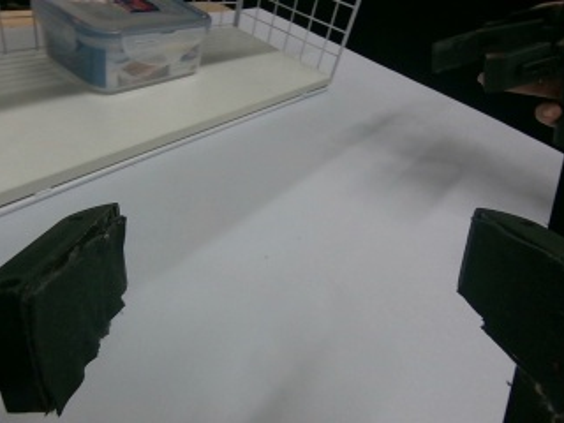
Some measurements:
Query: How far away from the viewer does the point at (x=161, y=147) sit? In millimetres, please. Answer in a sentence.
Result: The z-distance from the camera to the point at (x=161, y=147) is 277 mm.
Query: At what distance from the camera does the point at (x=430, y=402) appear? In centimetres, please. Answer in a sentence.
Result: The range from the camera to the point at (x=430, y=402) is 18.9 cm.
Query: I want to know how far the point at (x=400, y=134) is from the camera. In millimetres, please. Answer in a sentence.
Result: The estimated depth of the point at (x=400, y=134) from the camera is 414 mm.
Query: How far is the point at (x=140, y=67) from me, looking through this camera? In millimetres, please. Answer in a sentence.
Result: The distance between the lens and the point at (x=140, y=67) is 295 mm.
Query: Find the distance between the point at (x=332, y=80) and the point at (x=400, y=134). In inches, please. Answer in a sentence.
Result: distance from the point at (x=332, y=80) to the point at (x=400, y=134) is roughly 4.1 in
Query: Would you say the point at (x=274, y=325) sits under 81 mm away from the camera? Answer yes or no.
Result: no
